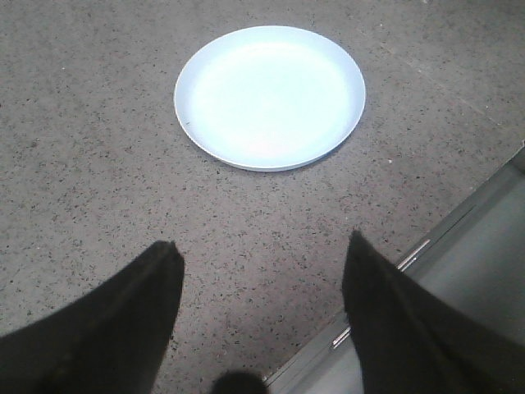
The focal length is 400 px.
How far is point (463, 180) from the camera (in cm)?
34.9
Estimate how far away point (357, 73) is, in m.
0.40
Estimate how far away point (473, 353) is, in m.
0.07
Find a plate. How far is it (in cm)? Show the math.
Position in the image: (268, 98)
Endpoints: (174, 98), (364, 98)
Apparent size = 364 - 174 = 190 px
Real size ~ 18.2 cm
Depth = focal length * real size / apparent size = 400 * 18.2 / 190 = 38.3 cm
